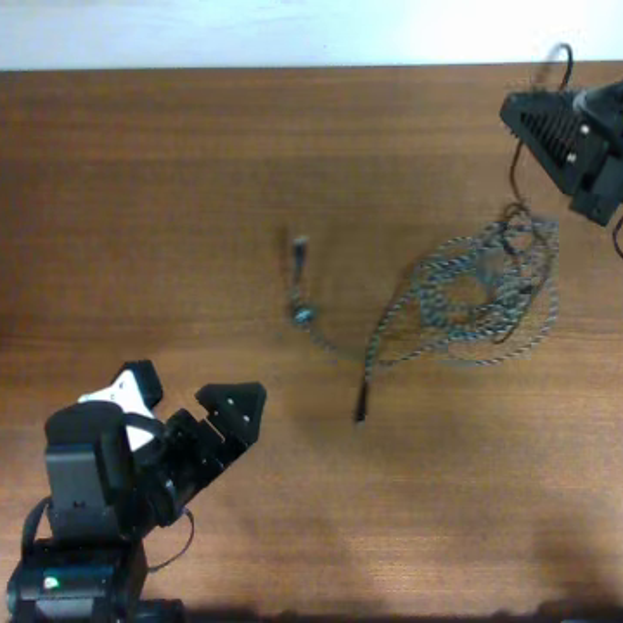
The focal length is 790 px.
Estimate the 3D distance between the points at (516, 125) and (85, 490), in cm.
40.1
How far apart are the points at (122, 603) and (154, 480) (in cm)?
11.7
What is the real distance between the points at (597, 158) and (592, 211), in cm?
3.6
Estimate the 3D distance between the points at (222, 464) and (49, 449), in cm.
15.4
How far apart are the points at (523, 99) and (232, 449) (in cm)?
37.4
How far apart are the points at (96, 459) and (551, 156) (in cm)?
38.4
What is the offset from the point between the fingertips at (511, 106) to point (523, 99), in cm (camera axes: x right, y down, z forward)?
0.6, -0.1, -1.4
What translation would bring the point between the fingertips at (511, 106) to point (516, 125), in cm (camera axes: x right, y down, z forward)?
0.2, 1.5, -0.8
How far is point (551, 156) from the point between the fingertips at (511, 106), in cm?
4.9
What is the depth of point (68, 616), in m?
0.527
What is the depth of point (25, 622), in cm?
52.6
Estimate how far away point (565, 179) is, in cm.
53.8
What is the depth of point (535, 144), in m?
0.548
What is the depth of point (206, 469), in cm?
67.9
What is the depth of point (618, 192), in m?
0.501
